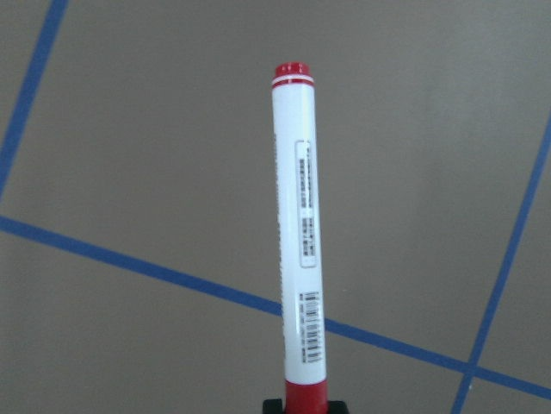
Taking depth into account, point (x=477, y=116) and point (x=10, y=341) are 40.3 cm apart.
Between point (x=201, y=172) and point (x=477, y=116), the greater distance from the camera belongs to point (x=477, y=116).
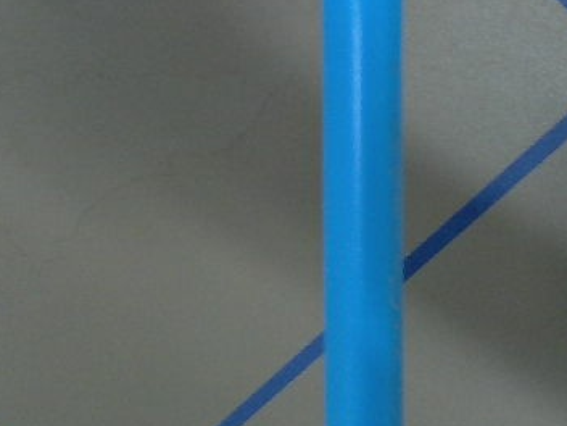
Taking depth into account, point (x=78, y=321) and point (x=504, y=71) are 25.9 cm apart.
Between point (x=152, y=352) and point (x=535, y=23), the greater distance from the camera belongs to point (x=152, y=352).
